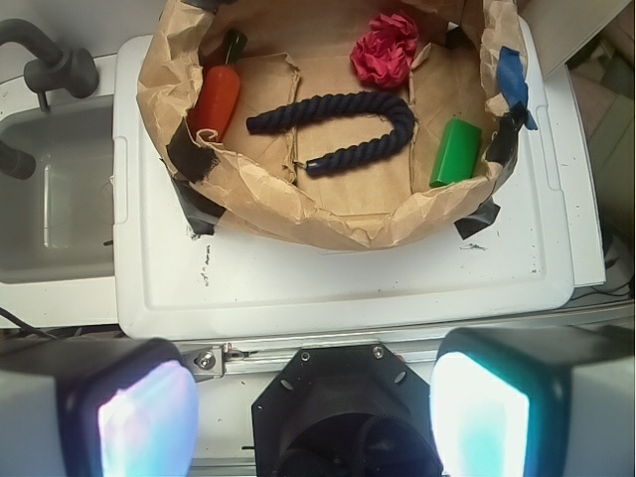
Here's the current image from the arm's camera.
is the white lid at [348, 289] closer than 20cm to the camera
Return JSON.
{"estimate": false}

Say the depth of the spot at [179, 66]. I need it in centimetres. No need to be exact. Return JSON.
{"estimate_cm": 20}

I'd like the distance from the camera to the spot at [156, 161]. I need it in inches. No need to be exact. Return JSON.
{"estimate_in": 12}

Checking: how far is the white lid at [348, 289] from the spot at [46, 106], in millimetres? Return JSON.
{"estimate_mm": 356}

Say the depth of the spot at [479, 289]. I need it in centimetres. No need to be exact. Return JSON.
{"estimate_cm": 27}

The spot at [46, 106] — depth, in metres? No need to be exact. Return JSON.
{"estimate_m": 0.32}

